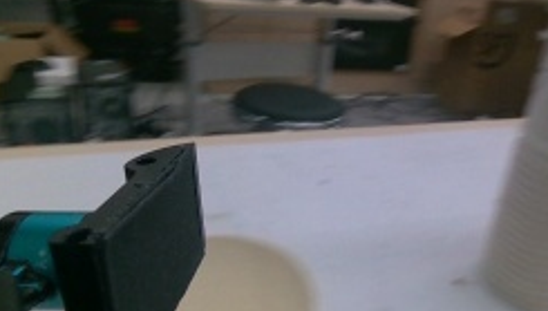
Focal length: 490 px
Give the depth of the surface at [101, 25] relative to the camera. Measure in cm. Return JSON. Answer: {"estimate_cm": 254.2}
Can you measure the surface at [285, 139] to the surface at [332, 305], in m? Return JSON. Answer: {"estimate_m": 0.267}
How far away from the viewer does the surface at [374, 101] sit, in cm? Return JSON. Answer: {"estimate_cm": 284.0}
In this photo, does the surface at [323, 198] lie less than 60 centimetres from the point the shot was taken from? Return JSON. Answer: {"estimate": true}
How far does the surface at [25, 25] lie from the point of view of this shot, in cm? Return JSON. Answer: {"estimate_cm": 246.6}
